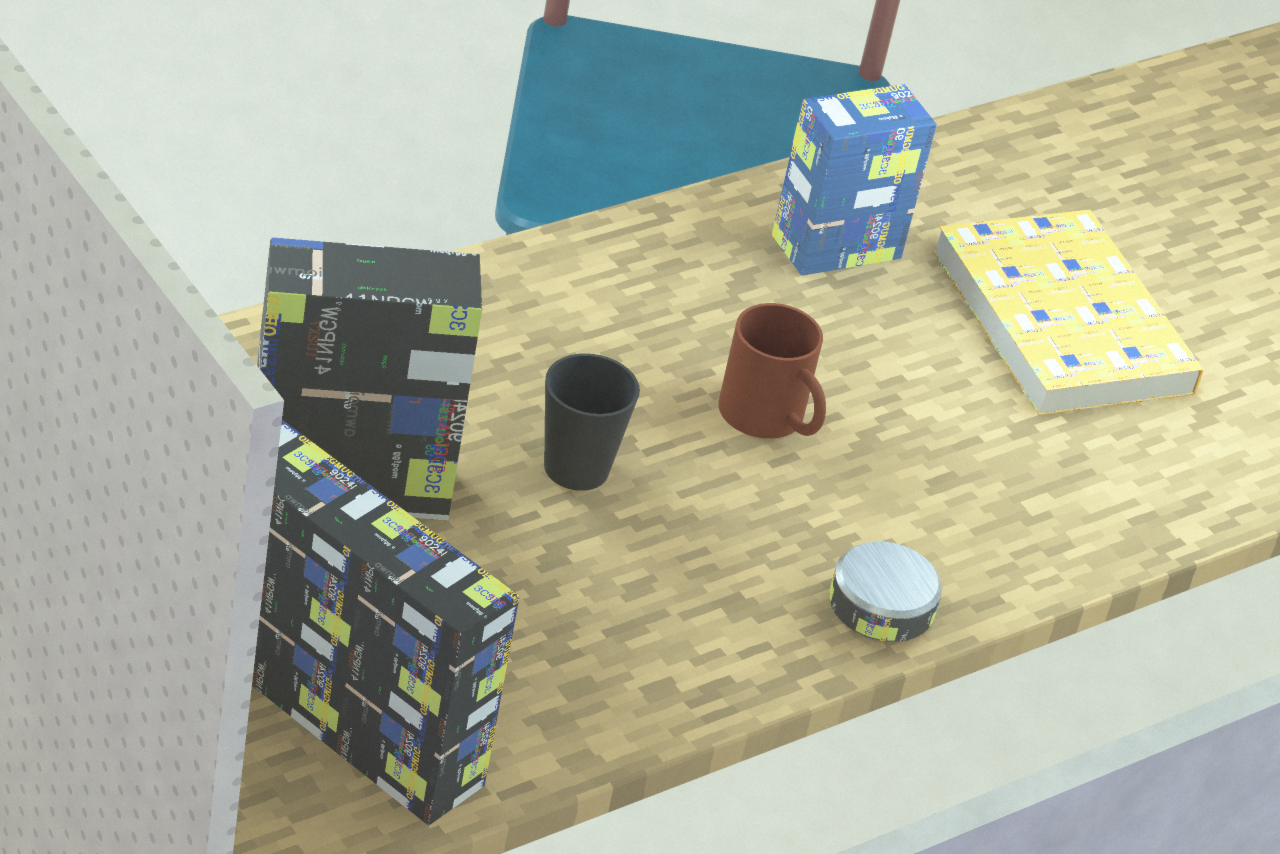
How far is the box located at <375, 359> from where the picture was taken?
about 2.51 m

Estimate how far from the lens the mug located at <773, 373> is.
about 2.71 m

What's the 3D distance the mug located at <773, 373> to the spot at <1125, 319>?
about 0.37 m

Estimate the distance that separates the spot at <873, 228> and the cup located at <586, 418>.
about 0.43 m

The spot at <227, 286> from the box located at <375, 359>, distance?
about 1.74 m

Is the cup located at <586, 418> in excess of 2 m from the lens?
yes

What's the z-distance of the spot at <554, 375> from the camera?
about 2.65 m

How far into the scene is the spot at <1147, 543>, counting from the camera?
about 2.73 m

